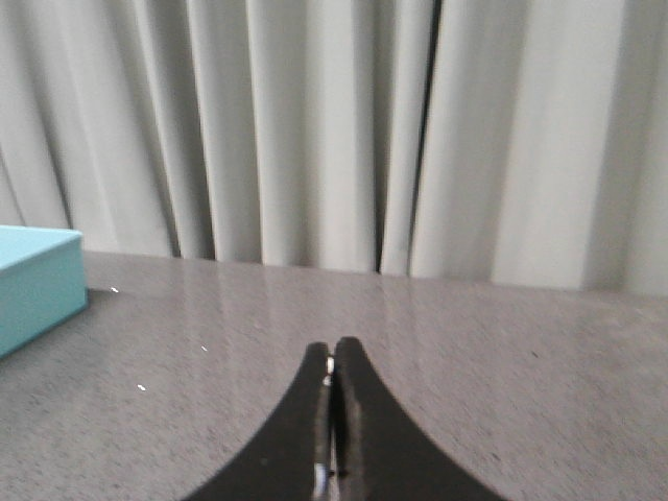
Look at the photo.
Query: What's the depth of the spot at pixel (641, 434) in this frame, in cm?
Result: Around 43 centimeters.
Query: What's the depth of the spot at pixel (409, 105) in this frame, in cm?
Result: Around 69 centimeters.
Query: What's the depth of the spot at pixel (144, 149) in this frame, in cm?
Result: Around 83 centimeters.
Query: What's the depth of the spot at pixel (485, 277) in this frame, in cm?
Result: Around 78 centimeters.
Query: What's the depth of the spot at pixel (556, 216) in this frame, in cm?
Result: Around 70 centimeters.
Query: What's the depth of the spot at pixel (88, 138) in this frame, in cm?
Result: Around 83 centimeters.
